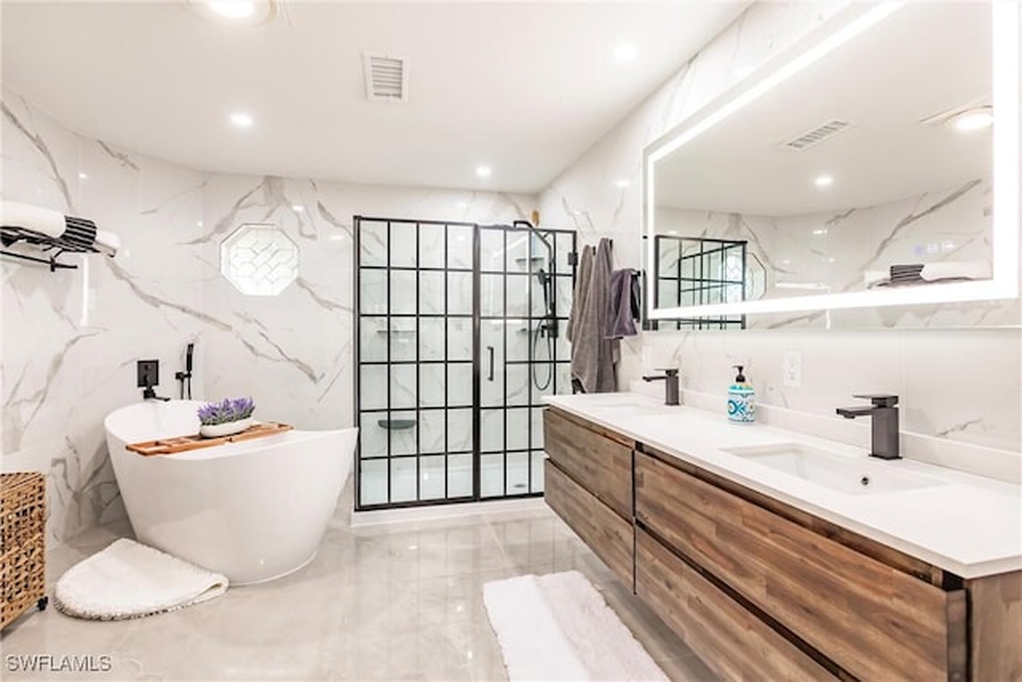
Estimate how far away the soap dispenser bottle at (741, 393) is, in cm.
190.4
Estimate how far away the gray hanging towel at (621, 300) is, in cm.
282.0
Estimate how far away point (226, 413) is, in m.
2.856
